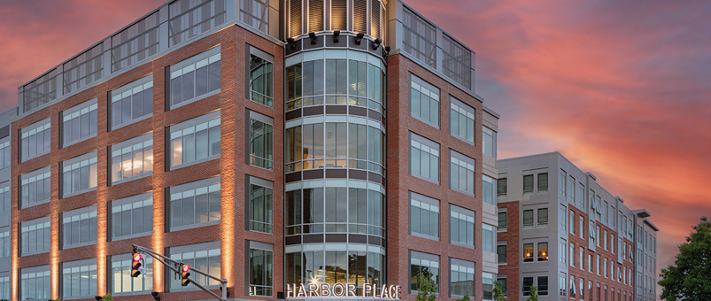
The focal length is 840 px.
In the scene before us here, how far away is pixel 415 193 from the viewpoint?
56.4 meters

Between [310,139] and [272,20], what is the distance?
837cm

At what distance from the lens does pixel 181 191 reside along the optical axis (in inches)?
2072

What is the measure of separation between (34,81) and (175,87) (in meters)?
23.2

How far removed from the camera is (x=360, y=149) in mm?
52084

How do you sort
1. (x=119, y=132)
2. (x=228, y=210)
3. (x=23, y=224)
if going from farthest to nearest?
1. (x=23, y=224)
2. (x=119, y=132)
3. (x=228, y=210)

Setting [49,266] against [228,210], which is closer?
[228,210]

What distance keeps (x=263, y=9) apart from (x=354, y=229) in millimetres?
15216

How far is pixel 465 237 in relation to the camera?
62.6 meters

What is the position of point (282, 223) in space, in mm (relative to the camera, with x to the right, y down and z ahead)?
(-4578, 4552, 52140)

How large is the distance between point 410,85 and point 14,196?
36.7 metres

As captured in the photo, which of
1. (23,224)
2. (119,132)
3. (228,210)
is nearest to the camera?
(228,210)

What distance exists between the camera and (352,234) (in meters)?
51.1

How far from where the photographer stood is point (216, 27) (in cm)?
5115

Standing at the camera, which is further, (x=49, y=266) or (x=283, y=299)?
(x=49, y=266)

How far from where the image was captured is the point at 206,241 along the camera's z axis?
50.3 meters

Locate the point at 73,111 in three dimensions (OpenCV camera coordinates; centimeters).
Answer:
(-2191, -299, 6408)

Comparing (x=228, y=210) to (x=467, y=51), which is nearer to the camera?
(x=228, y=210)

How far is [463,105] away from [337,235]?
60.3 feet

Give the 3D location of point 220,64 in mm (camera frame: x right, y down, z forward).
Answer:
(-8256, -5266, 50751)

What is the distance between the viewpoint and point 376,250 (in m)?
52.5

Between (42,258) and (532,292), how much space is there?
3859 centimetres

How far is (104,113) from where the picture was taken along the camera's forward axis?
60.2m
